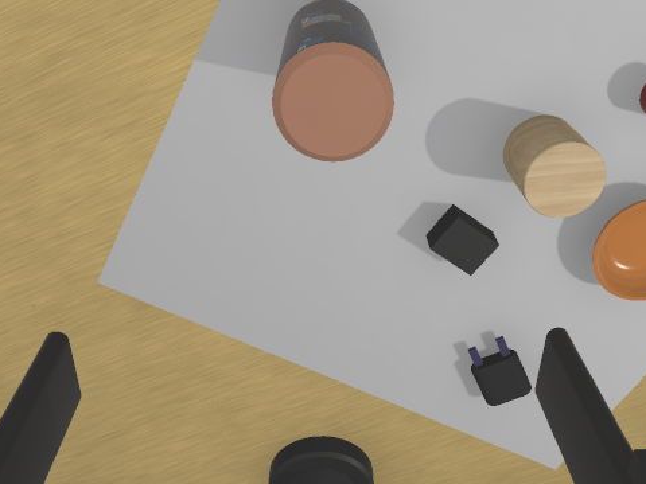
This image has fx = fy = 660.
Prompt: The can at (331, 84) is how far from the camera in inches? Answer in JSON.
Response: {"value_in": 11.0}

Prompt: The charger at (499, 374) is how far from the camera in inches? Answer in JSON.
Response: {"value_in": 19.8}

Prompt: The block at (462, 239) is how far from the camera in inches? Answer in JSON.
Response: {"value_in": 17.5}

Prompt: The cylinder at (553, 167) is how far from the camera in inches? Answer in JSON.
Response: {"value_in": 15.2}

Prompt: Pixel (606, 57) is how far from the camera in inches? Answer in JSON.
Response: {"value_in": 16.0}

Prompt: Pixel (267, 49) is how far from the camera in inches? Answer in JSON.
Response: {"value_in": 15.9}

Prompt: Who's closer to the camera, pixel (292, 55) or pixel (38, 206)? Answer in JSON.
Response: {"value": "pixel (292, 55)"}

